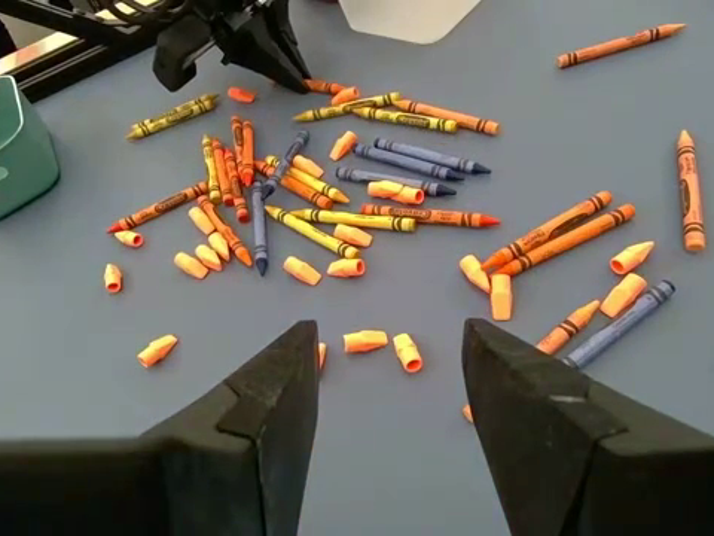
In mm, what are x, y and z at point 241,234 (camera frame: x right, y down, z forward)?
(-85, -25, 357)

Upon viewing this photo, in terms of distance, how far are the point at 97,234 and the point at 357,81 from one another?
10.30 inches

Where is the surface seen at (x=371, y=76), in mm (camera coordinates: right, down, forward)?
(12, -172, 434)

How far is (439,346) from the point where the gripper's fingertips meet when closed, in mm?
165

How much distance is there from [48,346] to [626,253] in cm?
38.2

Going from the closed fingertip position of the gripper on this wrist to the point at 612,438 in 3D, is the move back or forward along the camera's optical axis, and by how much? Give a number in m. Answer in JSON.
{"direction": "back", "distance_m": 0.049}

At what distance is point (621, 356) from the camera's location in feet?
0.792

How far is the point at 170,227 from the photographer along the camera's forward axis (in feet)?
1.257

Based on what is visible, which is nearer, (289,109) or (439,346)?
(439,346)

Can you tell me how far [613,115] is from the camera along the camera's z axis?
33.6 centimetres

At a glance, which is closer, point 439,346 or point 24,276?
point 439,346

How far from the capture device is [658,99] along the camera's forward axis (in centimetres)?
33.4

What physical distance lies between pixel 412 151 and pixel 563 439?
12.06 inches

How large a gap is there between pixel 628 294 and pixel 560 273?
0.037m

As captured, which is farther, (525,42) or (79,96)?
(79,96)

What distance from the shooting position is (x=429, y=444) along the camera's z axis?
0.240 metres

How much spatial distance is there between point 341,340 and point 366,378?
1.17 inches

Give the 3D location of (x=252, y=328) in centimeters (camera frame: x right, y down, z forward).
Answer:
(-6.7, 3.8, 30.7)

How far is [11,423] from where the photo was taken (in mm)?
310

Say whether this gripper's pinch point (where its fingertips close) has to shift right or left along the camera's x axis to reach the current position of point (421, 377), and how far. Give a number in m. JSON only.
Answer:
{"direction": "right", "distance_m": 0.026}

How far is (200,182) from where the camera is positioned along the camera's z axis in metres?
0.397

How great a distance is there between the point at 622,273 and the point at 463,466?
0.440 feet

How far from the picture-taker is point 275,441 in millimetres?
65

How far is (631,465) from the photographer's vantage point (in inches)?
2.18

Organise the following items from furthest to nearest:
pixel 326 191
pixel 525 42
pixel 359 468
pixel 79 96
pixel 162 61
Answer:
pixel 79 96, pixel 525 42, pixel 162 61, pixel 326 191, pixel 359 468

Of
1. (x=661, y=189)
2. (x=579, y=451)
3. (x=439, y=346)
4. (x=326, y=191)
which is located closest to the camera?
(x=579, y=451)

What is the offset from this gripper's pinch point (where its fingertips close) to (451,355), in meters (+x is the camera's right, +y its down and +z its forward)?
(0.043, 0.029, 0.154)
